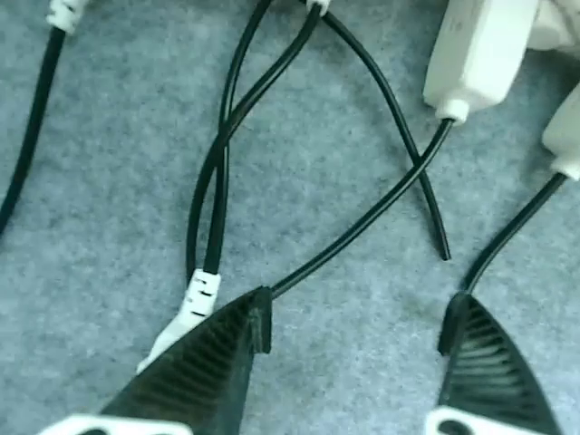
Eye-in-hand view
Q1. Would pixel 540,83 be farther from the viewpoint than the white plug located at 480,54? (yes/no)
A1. Yes

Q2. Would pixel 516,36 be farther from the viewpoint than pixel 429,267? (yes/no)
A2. No

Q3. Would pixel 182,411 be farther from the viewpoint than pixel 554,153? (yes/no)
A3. No

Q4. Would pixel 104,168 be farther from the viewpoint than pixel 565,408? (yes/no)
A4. No

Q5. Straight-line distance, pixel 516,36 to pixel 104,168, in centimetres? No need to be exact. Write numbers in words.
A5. Fifteen centimetres

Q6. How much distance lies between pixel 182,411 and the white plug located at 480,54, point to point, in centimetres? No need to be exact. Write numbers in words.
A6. Thirteen centimetres

